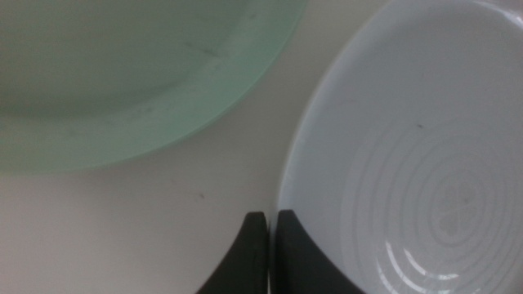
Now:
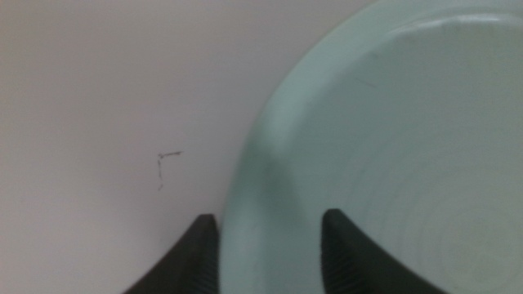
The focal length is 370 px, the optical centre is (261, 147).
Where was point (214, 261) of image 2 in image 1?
on the gripper
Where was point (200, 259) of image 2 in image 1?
on the gripper
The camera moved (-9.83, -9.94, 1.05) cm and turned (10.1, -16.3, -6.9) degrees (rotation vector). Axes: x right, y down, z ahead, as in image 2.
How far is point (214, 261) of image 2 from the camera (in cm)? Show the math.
Match in image 1: it moves with the camera, so can't triangulate
Depth by eye ≈ 10.9 cm
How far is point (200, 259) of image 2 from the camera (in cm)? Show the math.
Match in image 1: it moves with the camera, so can't triangulate
Depth by eye ≈ 9.1 cm
